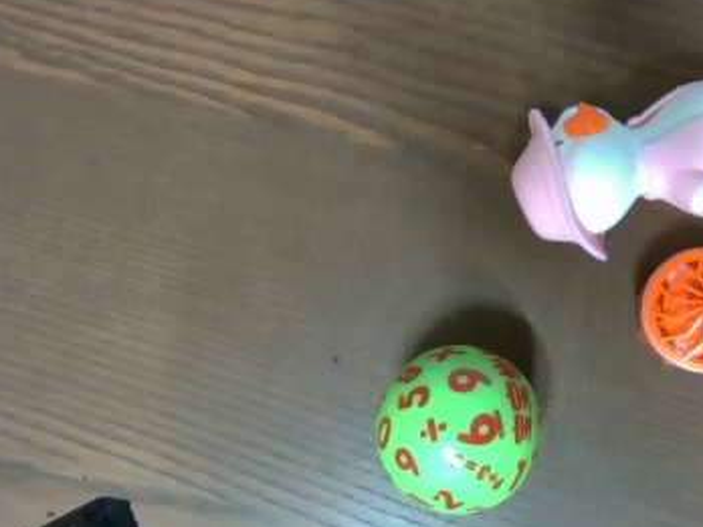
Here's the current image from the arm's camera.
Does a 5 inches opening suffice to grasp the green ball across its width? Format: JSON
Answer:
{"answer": true}
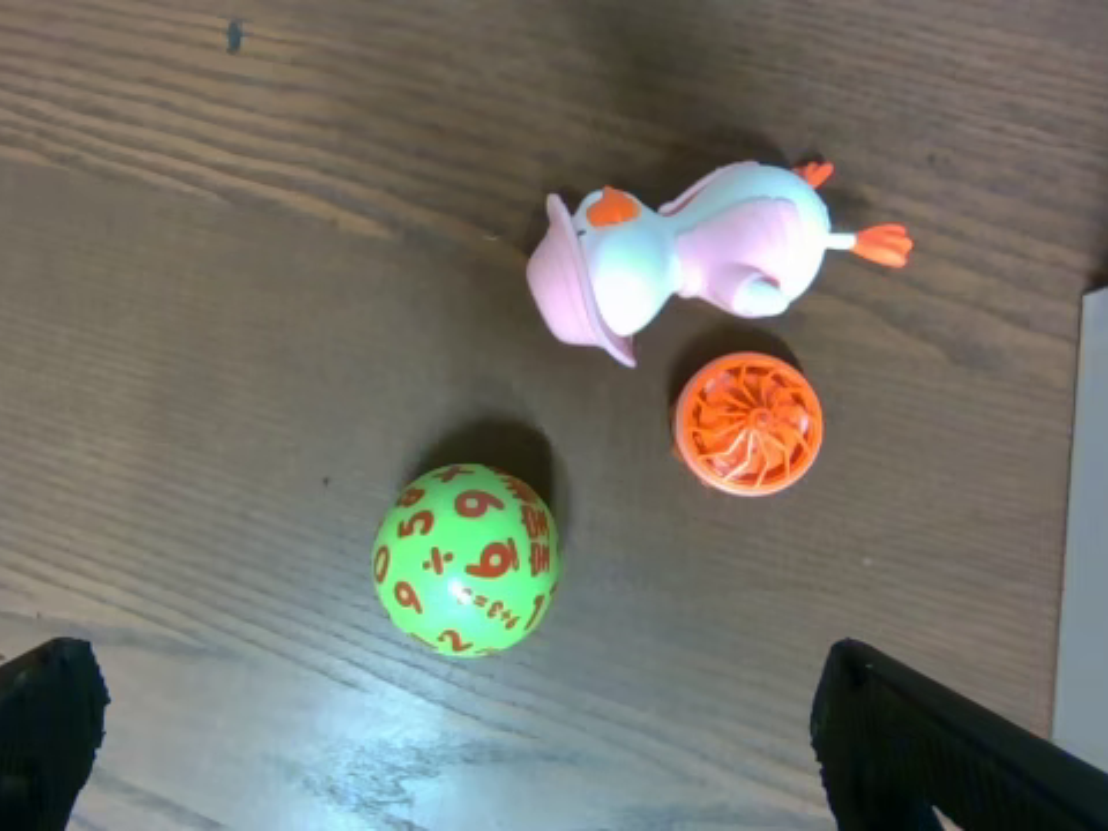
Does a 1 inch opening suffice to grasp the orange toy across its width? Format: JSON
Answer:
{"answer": false}
